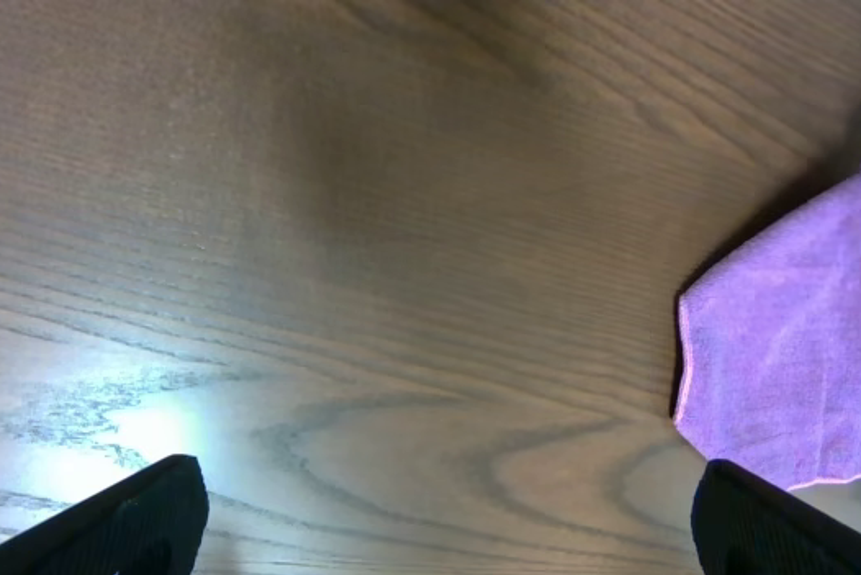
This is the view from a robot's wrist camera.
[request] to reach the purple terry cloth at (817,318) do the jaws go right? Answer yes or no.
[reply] Yes.
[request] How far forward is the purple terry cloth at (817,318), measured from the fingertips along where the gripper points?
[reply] Approx. 0.262m.
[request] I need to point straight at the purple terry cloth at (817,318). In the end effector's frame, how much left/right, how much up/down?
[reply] Right by 0.267m, down by 0.108m.
